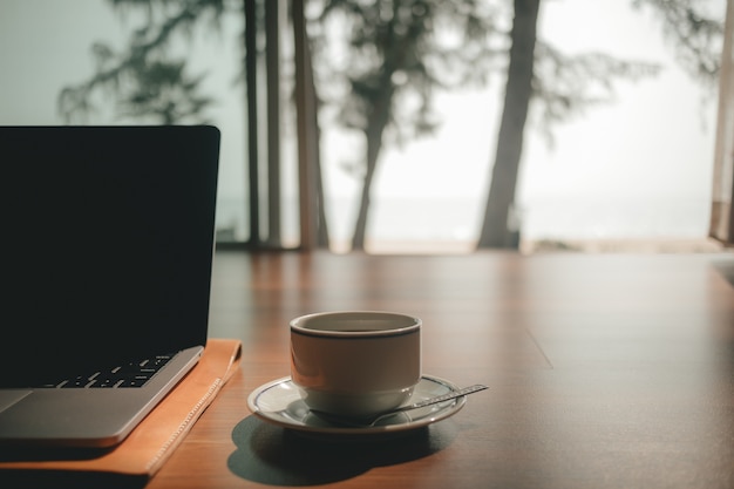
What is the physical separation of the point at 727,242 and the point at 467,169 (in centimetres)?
1470

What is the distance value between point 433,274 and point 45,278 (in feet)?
3.17

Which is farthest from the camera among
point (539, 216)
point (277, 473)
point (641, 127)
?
point (539, 216)

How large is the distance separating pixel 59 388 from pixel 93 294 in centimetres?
16

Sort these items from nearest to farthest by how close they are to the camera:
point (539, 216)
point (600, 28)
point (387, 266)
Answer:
point (387, 266) → point (600, 28) → point (539, 216)

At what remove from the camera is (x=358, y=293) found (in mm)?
1189

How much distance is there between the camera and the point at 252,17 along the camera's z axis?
3.08m

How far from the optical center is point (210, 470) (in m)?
0.38

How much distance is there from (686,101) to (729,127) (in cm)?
309

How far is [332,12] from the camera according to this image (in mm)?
6047

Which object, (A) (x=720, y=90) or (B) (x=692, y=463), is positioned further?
(A) (x=720, y=90)

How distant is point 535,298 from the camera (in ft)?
3.67

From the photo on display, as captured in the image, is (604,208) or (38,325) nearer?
(38,325)

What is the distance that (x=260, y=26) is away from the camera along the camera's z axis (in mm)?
3119

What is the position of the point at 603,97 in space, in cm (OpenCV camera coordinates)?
(228, -141, 611)

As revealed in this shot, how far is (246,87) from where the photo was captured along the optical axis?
3072mm

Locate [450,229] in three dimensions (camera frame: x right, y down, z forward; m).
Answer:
(2.27, -0.41, 17.17)

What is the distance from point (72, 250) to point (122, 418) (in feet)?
0.85

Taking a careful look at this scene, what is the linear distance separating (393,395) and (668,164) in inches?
691

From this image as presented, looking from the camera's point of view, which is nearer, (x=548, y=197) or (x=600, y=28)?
(x=600, y=28)

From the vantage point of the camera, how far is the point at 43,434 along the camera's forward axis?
1.24 ft

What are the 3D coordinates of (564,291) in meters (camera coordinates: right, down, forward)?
(0.38, 0.09, 1.21)

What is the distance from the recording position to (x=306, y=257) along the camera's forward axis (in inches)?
75.5
